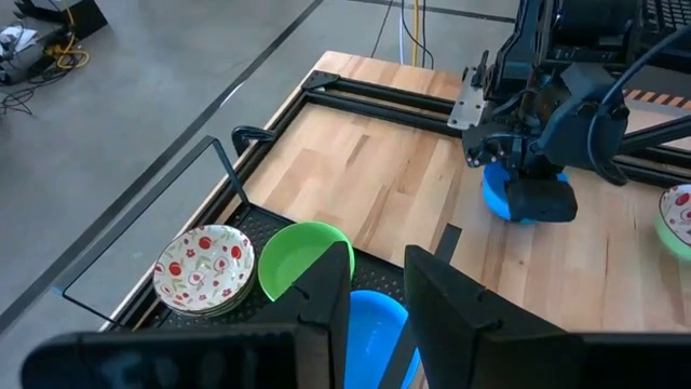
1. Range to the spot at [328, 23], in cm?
262.8 cm, roughly.
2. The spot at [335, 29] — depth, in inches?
Somewhere near 101.0 in.
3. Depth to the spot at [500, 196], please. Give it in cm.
It's 48.3 cm away.
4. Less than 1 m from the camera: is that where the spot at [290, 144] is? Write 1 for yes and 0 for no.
1
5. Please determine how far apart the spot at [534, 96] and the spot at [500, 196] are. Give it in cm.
It comes to 15.4 cm.
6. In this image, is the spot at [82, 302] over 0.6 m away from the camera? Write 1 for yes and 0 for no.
1
